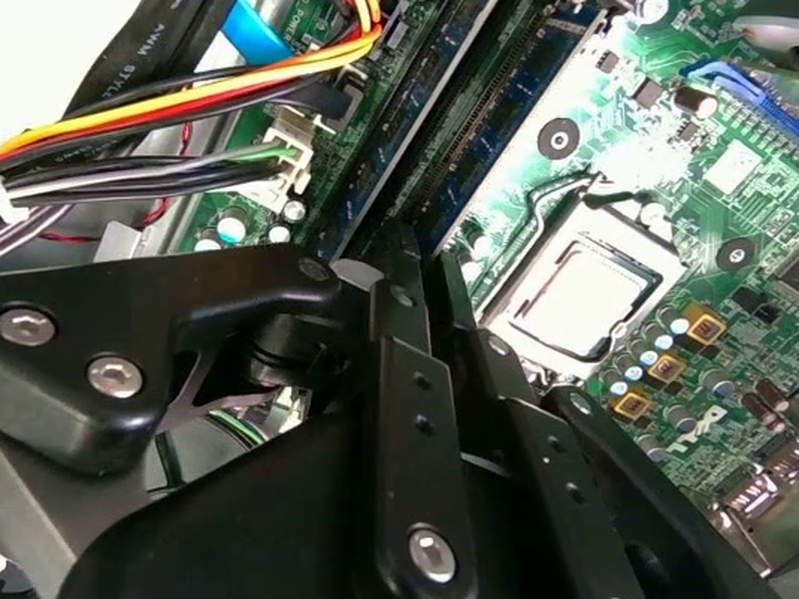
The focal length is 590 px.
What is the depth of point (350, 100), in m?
0.133
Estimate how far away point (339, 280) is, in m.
0.119
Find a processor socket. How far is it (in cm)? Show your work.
Position in the image: (584, 287)
Endpoints: (532, 362), (633, 221)
Span in pixels = √((633 − 532)² + (362 − 221)²) = 173 px
True span ≈ 5.5 cm
Distance from the camera = focal length × true span ÷ span in pixels = 590 × 5.5 ÷ 173 = 18.8 cm
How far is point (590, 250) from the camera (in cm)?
18.0
